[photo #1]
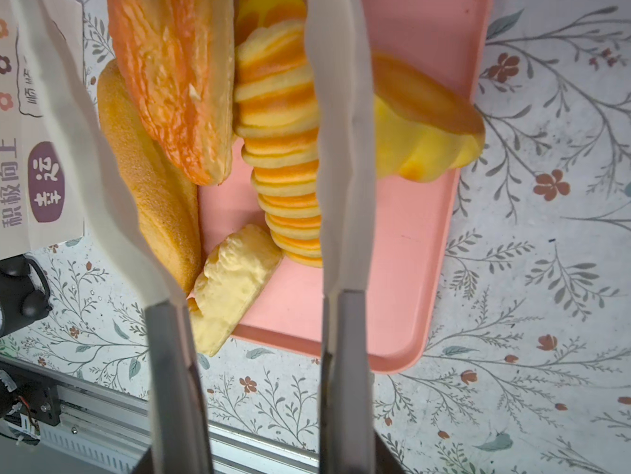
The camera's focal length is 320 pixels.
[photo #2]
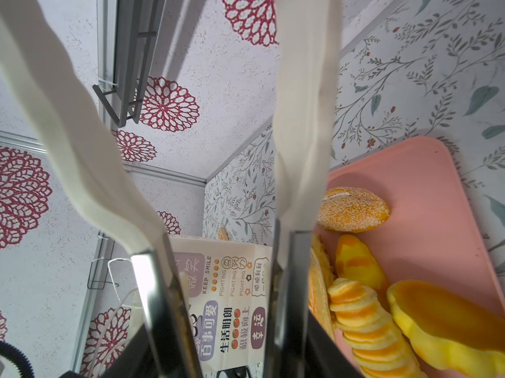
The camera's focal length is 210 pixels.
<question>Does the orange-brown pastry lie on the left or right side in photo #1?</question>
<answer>left</answer>
